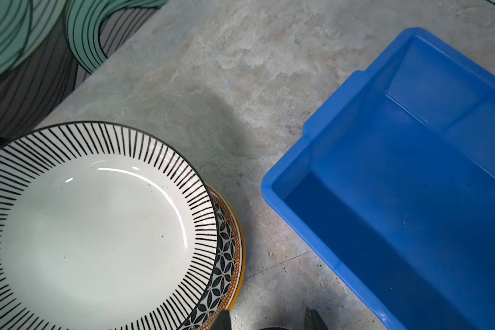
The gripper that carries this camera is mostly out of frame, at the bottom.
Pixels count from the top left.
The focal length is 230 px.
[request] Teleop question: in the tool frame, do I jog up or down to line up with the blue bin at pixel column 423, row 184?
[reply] down
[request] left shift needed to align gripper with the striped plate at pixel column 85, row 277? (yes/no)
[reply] yes
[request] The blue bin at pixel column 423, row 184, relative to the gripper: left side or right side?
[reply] right
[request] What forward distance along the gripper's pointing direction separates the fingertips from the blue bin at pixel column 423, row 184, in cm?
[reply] 20.4cm
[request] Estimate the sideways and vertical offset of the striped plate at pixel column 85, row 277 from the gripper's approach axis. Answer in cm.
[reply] 17.1cm to the left, then 7.9cm down
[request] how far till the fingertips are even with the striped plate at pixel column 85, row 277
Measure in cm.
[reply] 10.0cm
